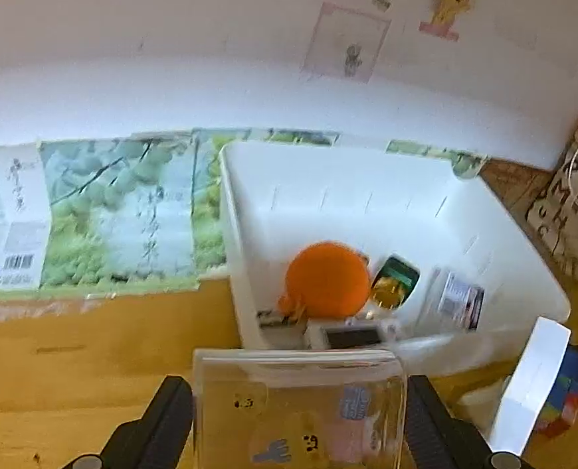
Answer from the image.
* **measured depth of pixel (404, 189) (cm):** 49.1
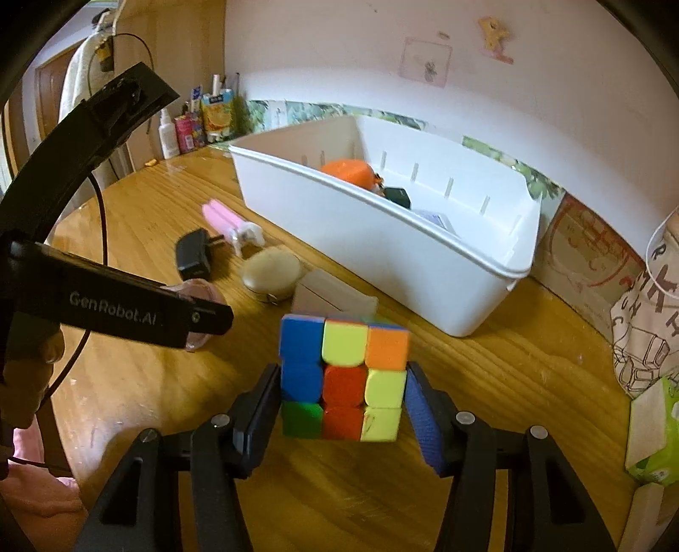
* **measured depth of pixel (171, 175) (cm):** 39.3
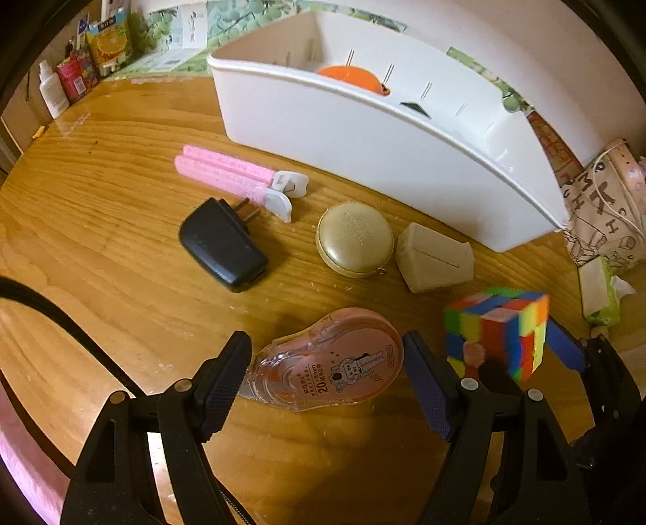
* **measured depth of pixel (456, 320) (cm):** 14.2
